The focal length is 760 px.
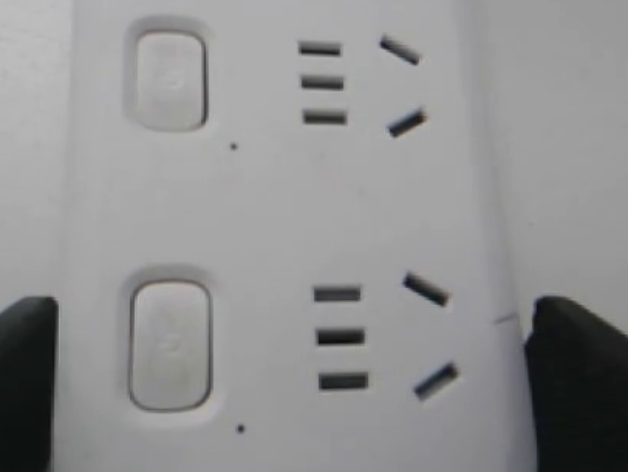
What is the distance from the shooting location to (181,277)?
11.0 cm

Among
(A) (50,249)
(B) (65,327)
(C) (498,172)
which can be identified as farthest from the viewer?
(C) (498,172)

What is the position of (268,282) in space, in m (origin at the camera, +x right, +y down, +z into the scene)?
(-0.007, 0.007, 0.112)

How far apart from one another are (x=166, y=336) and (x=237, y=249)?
0.052ft

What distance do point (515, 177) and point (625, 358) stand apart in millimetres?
64

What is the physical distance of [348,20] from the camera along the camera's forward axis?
127 mm

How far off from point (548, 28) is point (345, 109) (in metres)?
0.070

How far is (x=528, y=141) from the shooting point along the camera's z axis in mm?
159

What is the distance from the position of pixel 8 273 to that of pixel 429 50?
0.082m

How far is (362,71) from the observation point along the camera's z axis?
12.5cm

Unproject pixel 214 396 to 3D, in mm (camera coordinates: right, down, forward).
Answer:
(-14, 22, 107)

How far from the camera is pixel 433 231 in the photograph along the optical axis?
0.395 ft

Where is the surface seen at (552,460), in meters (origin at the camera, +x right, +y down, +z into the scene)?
(0.035, 0.032, 0.116)

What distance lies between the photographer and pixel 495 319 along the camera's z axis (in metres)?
0.119

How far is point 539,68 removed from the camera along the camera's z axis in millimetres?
165

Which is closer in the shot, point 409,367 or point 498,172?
point 409,367

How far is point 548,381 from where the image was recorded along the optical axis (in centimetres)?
11.6

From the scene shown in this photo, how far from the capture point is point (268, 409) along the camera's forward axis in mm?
107

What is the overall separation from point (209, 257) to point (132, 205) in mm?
14

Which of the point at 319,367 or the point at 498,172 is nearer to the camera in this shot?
the point at 319,367

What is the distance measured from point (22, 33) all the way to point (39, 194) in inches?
1.27

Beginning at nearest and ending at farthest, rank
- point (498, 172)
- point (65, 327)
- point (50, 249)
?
point (65, 327) → point (50, 249) → point (498, 172)

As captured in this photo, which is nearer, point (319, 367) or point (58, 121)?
point (319, 367)
